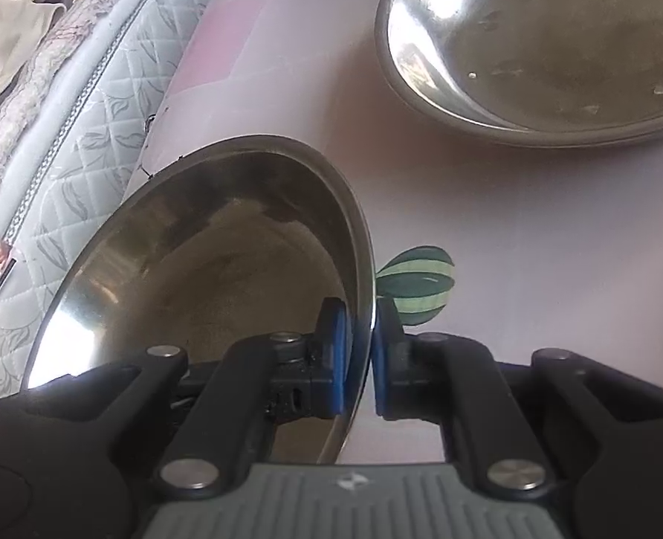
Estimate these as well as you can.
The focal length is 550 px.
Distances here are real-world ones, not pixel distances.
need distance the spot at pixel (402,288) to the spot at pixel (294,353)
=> ~4.0 inches
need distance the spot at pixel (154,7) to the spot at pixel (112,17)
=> ~3.5 inches
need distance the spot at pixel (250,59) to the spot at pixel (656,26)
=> ~10.0 inches
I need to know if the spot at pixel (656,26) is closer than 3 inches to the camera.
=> No
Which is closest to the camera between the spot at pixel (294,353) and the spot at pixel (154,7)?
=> The spot at pixel (294,353)
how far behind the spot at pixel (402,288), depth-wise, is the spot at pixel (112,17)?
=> ~17.3 inches
